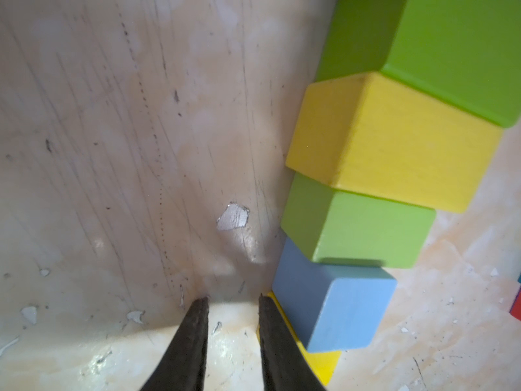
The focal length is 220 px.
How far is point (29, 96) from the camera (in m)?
0.060
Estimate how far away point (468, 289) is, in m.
0.149
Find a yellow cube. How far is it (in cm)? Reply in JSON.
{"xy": [382, 141], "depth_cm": 6.1}
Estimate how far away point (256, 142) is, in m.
0.081
